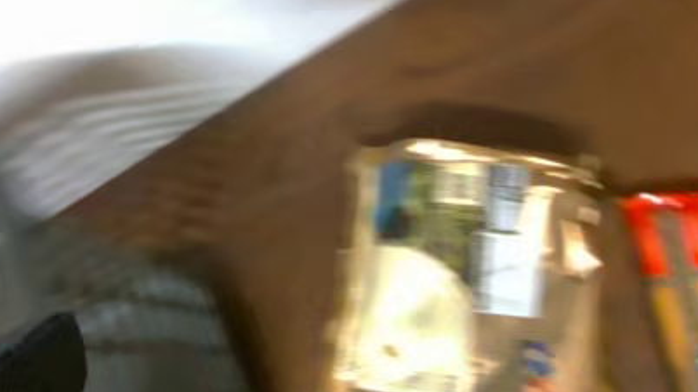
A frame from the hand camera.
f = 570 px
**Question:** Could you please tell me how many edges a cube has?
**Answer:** Twelve edges

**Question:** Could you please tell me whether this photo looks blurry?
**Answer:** Yes, it does.

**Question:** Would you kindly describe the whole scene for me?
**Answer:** A shiny, pale gold package with patches of blue, green and white lies on a brown surface. Part of a red and yellow item shows at the right edge, and there are whitish and grey areas on the left with a dark shape in the lower corner.

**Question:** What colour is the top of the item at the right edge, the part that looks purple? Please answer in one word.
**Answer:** Red

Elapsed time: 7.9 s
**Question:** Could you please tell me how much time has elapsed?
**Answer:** The elapsed time is 7.9 s.

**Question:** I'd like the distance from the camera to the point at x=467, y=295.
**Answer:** 425 millimeters.

